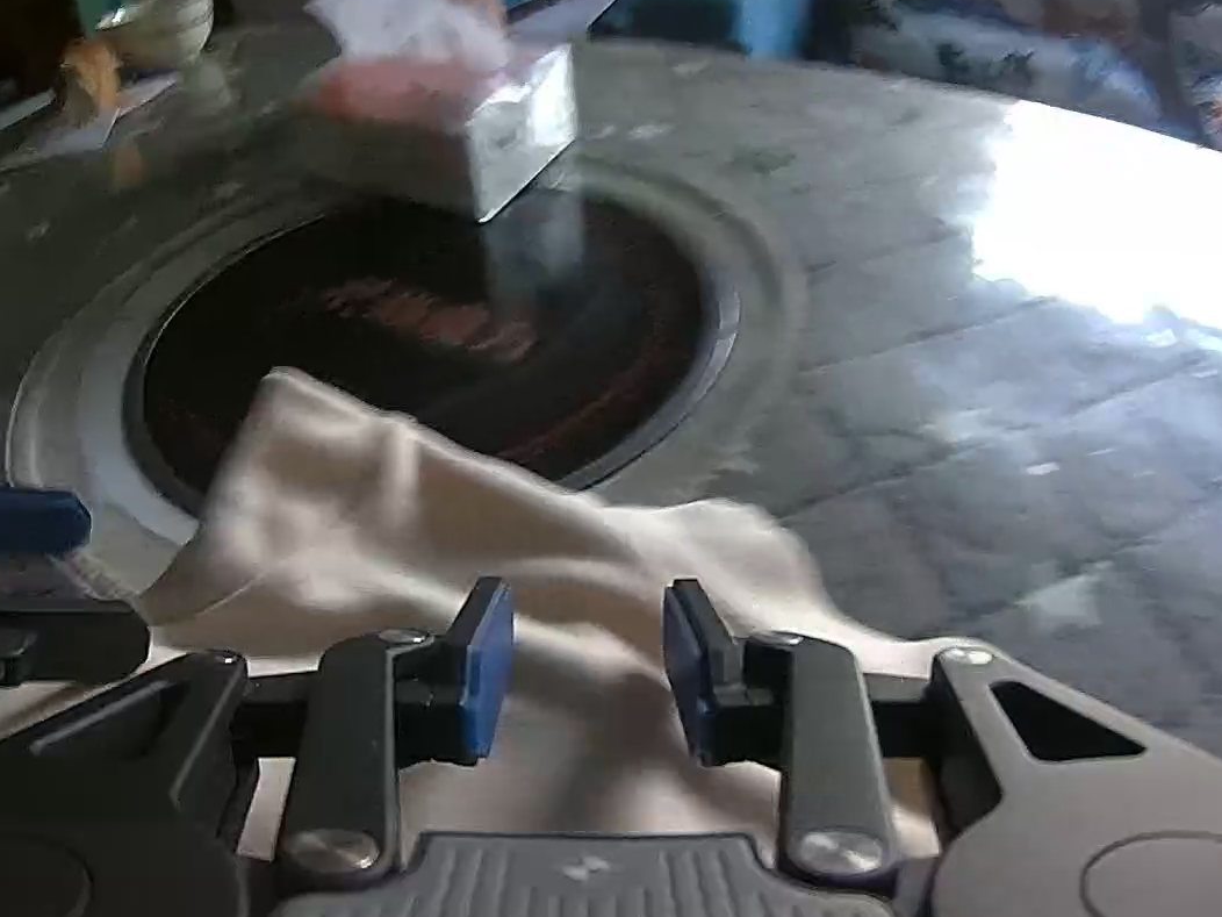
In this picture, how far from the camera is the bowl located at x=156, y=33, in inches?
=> 26.4 inches
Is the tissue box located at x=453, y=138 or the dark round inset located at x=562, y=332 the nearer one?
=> the dark round inset
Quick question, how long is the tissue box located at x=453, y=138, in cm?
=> 13.9 centimeters
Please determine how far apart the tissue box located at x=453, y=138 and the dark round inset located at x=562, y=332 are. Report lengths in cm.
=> 11.3 centimeters
